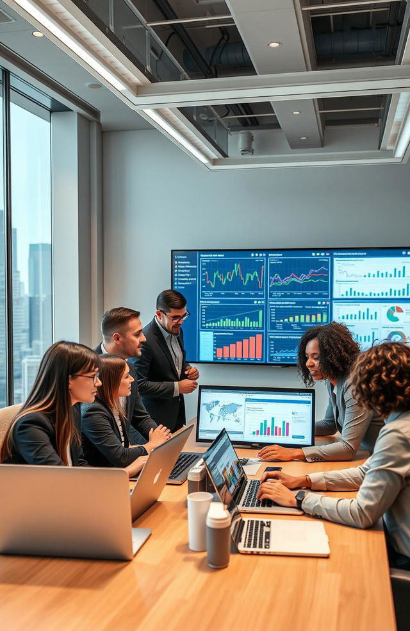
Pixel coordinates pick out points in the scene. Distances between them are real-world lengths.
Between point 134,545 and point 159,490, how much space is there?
384mm

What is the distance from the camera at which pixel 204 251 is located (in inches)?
202

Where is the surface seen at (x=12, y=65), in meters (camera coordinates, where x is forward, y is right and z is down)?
(4.00, -1.27, -1.65)

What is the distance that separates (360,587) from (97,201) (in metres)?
4.40

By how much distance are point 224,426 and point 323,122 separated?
2948 mm

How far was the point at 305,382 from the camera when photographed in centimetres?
310

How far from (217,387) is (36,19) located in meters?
1.74

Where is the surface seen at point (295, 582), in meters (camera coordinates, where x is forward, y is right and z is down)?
(1.55, 0.23, 0.68)

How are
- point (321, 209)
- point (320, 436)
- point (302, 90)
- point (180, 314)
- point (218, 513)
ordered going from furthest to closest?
point (321, 209)
point (180, 314)
point (320, 436)
point (302, 90)
point (218, 513)

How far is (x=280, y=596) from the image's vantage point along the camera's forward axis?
1.47 m

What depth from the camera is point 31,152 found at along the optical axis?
15.8 ft

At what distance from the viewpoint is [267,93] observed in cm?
265

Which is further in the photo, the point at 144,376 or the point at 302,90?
the point at 144,376

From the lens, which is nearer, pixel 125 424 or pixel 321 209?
pixel 125 424

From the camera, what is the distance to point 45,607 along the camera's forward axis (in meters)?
1.42

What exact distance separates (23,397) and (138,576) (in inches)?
130

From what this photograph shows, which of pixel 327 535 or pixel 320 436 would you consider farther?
pixel 320 436

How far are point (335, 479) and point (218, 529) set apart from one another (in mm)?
827

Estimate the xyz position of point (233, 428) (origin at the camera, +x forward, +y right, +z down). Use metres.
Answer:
(2.92, 0.14, 0.55)

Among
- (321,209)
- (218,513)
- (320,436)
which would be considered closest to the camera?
(218,513)

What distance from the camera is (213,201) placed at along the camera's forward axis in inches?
206

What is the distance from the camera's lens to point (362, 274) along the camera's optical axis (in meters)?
4.84

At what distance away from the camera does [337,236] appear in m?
4.99
